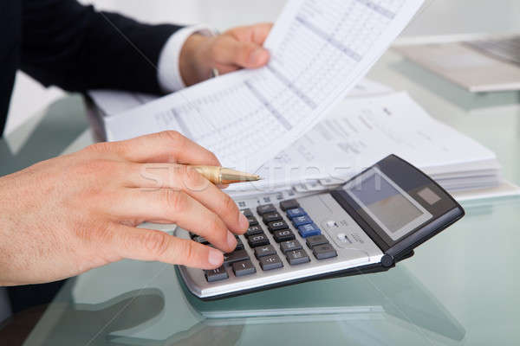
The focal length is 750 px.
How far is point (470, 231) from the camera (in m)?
0.530
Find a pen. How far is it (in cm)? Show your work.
Location: (224, 175)
Edge pixels: (191, 166), (261, 178)
Span in pixels = √((261 − 191)² + (178 − 166)²) = 71 px
Real span ≈ 4.6 cm
Depth = focal length × real span ÷ span in pixels = 750 × 4.6 ÷ 71 = 48.6 cm
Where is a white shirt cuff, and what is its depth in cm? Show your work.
Location: (174, 57)
Edge pixels: (161, 88), (193, 25)
Span in pixels = √((193 − 161)² + (88 − 25)²) = 71 px
Real span ≈ 7.1 cm
Depth = focal length × real span ÷ span in pixels = 750 × 7.1 ÷ 71 = 75.0 cm
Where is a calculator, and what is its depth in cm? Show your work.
Location: (329, 233)
Edge pixels: (184, 279), (446, 194)
Span in pixels = √((446 − 184)² + (279 − 194)²) = 275 px
Real span ≈ 17.7 cm
Depth = focal length × real span ÷ span in pixels = 750 × 17.7 ÷ 275 = 48.3 cm
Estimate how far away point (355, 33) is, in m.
0.571
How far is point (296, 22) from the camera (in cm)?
65.4
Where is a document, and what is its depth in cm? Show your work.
Location: (375, 142)
Edge pixels: (230, 189), (492, 152)
Span in pixels = √((492 − 230)² + (189 − 152)²) = 265 px
Real span ≈ 20.8 cm
Depth = focal length × real span ÷ span in pixels = 750 × 20.8 ÷ 265 = 58.9 cm
